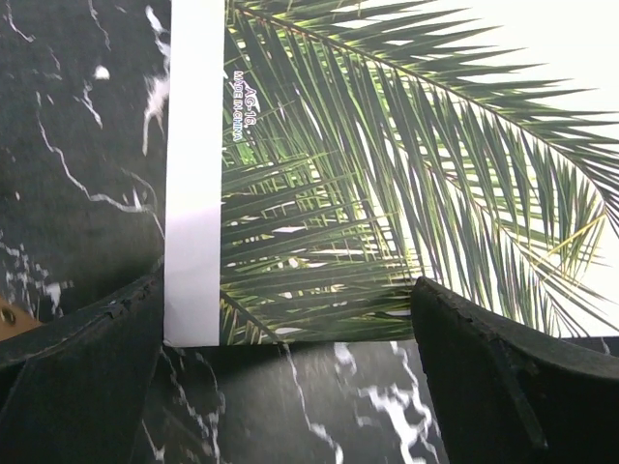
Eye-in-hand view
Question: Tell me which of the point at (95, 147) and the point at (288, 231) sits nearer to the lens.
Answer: The closer one is the point at (288, 231).

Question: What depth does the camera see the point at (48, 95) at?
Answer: About 17.5 cm.

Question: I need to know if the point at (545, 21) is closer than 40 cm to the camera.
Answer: Yes.

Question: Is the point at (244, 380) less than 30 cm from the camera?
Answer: Yes.

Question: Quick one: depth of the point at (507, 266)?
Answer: 15.7 cm.

